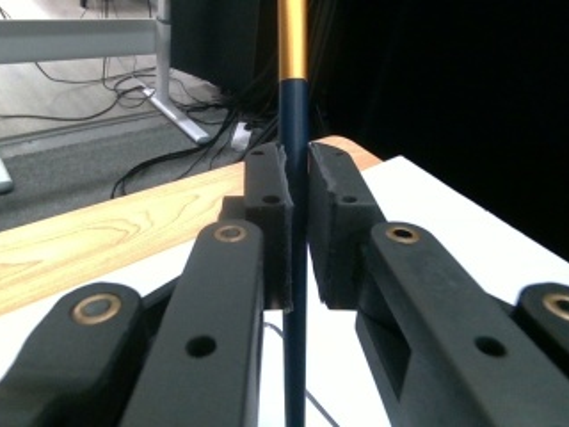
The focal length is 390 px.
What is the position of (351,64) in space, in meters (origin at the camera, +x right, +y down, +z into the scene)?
(0.240, -0.535, 1.396)

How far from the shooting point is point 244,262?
0.071m

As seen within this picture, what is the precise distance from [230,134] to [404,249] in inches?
69.95

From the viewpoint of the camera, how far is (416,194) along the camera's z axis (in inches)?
17.85

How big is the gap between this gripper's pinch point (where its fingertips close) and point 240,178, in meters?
0.338

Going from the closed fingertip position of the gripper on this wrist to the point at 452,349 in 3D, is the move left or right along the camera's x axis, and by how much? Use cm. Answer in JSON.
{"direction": "right", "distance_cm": 2.2}

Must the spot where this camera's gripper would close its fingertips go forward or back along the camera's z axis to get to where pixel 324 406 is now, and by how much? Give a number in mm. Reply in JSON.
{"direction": "forward", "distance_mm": 129}

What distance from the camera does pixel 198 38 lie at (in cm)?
178.1

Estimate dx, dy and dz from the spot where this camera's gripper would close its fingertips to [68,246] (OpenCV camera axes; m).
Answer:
(-0.181, 0.032, 0.206)

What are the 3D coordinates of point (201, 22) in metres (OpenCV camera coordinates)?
(-0.374, -0.865, 1.728)

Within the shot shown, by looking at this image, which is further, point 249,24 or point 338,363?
point 249,24

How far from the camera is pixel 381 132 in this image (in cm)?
136.5

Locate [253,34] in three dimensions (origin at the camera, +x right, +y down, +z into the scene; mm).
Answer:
(-128, -735, 1579)

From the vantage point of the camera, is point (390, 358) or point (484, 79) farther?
point (484, 79)

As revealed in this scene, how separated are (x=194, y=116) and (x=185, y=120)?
0.124 metres

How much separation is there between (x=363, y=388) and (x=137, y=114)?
1.773m

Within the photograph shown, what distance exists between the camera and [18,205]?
3.849 ft

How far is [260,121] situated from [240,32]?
1.259 ft

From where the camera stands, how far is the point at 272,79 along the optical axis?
5.456ft

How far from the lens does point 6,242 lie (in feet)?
0.993

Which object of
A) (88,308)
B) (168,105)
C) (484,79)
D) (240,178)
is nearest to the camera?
(88,308)

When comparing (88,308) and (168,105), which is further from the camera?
(168,105)

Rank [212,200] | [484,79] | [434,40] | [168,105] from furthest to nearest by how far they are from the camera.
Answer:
[168,105] → [434,40] → [484,79] → [212,200]

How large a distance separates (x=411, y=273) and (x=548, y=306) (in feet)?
0.073

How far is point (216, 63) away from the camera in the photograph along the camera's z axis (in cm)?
178.1

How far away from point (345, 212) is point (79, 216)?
326 mm

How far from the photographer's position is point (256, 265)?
0.070m
